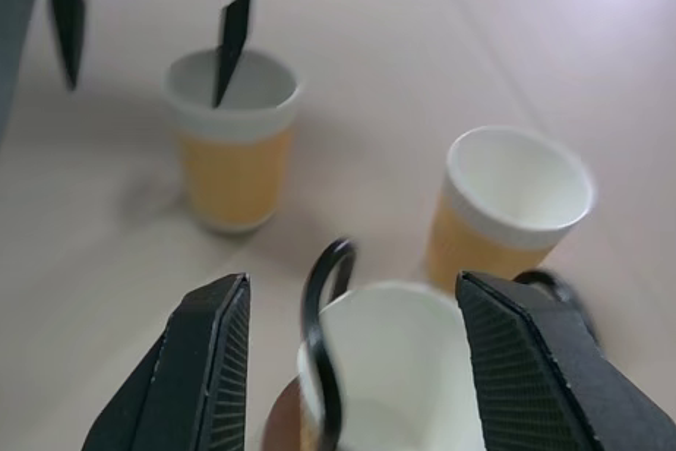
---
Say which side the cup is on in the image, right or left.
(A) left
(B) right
A
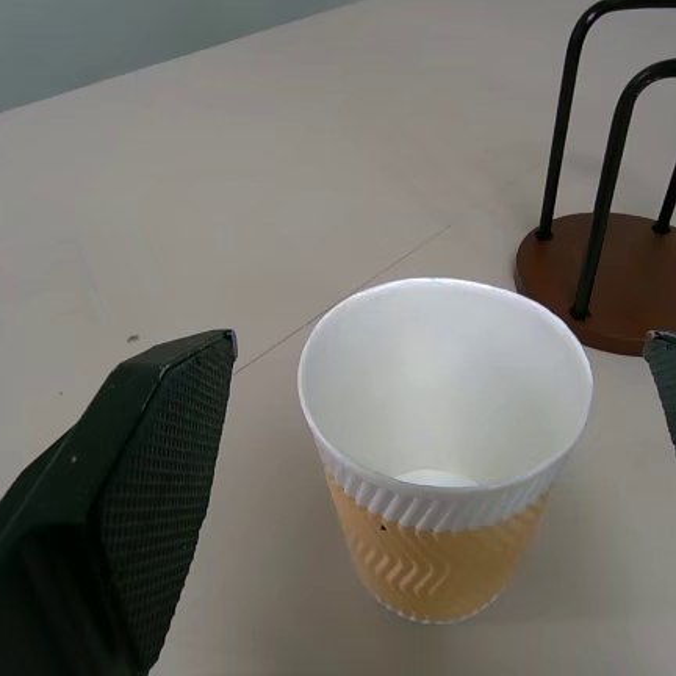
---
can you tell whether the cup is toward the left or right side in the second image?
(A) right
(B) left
A
